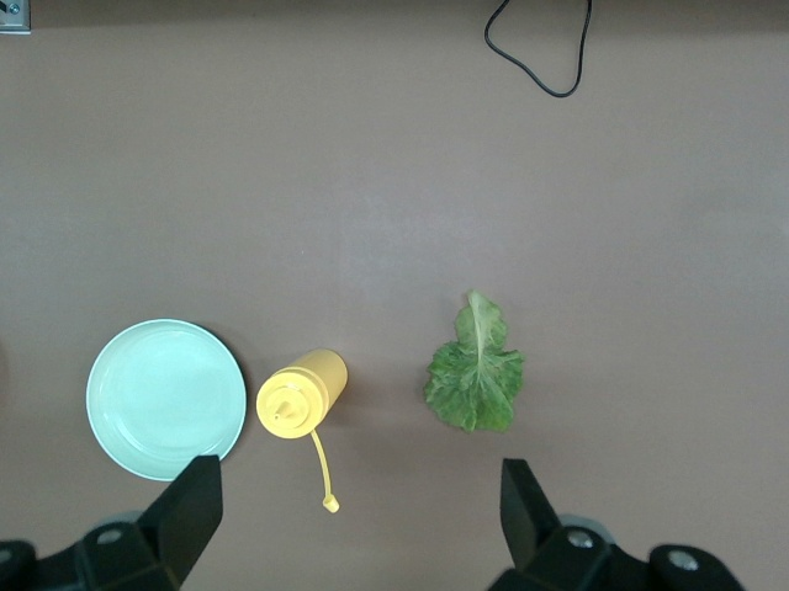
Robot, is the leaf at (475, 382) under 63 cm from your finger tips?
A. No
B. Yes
B
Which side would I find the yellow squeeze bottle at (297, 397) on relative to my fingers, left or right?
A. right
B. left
B
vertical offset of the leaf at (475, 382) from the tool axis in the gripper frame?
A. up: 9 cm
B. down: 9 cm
B
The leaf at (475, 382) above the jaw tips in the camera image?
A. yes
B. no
A
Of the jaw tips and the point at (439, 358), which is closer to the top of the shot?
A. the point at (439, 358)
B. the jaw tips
A
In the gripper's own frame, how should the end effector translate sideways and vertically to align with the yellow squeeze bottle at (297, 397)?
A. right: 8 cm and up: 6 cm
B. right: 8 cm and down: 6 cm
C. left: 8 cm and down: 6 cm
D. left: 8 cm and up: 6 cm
C
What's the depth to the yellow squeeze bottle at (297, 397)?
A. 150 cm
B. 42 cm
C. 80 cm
B
